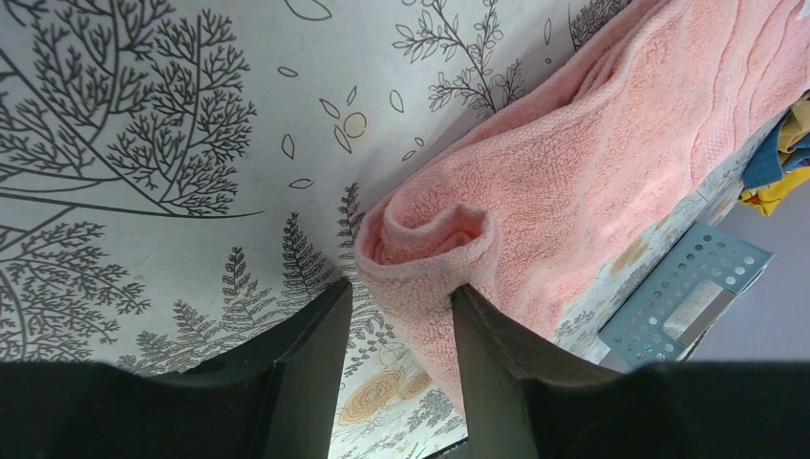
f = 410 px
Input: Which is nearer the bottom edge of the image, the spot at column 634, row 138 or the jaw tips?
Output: the jaw tips
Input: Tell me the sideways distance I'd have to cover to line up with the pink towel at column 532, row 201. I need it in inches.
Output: 2.1 right
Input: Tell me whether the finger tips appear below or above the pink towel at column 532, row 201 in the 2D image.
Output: below
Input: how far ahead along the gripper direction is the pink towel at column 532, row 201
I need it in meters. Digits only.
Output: 0.034
